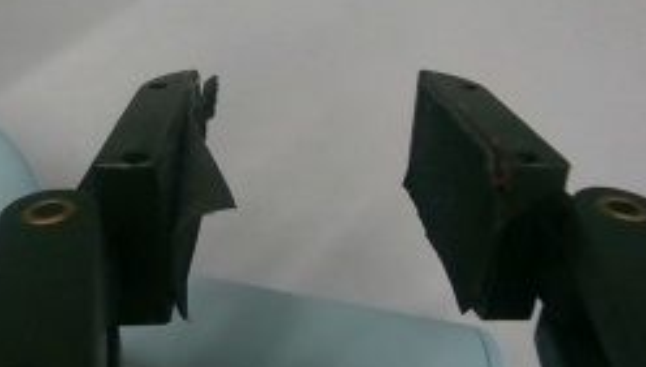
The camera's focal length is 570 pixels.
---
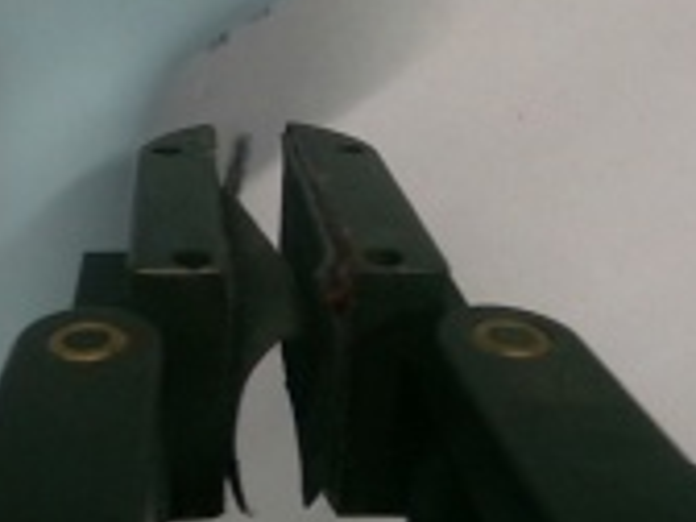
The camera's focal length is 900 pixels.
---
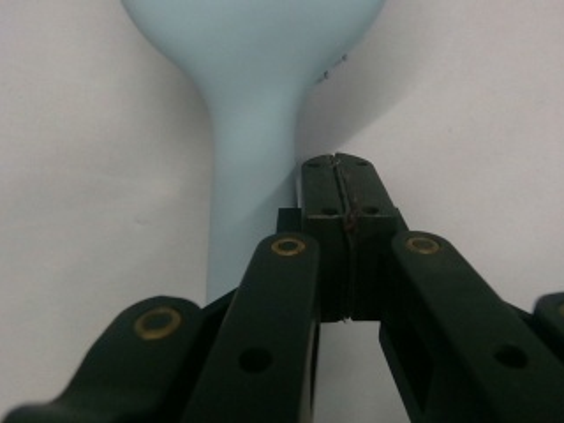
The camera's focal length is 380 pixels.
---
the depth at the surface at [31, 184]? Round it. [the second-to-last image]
10 cm
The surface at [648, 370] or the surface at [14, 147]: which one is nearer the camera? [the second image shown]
the surface at [14, 147]
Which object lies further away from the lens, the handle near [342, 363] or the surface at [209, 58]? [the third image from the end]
the surface at [209, 58]
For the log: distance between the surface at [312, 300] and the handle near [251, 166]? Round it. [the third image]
4 cm
